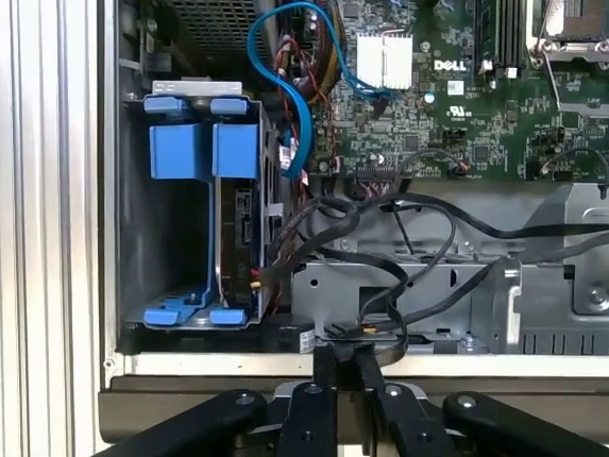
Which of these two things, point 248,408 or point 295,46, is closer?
point 248,408

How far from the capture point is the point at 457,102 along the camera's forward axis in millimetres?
344

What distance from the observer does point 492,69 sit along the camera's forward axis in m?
0.331

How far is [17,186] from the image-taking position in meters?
0.362

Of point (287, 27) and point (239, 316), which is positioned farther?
point (287, 27)

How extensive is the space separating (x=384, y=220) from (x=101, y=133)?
0.230 metres

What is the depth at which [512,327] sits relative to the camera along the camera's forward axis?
20.5 cm

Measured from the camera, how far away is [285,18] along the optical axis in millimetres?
318

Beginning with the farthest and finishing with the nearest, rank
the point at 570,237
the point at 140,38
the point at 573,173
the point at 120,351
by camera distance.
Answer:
the point at 573,173 > the point at 570,237 > the point at 140,38 > the point at 120,351

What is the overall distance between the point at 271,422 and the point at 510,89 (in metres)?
0.340

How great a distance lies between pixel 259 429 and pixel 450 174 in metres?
0.284

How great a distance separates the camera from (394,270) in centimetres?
26.3

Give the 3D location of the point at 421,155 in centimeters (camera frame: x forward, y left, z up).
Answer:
(34.4, -9.6, 6.0)

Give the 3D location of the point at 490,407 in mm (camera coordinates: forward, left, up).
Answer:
(105, -47, -45)

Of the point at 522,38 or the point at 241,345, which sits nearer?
the point at 241,345

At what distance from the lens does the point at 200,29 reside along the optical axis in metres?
0.261

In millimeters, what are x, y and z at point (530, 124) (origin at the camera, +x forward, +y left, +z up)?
(346, -188, 86)

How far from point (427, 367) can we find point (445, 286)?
0.081 m

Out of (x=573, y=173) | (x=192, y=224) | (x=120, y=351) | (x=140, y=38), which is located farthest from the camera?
(x=573, y=173)

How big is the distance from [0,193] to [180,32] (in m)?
0.235

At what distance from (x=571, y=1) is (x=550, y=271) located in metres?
0.233

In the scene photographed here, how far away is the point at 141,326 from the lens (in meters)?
0.211

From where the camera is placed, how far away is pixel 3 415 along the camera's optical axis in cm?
36.1
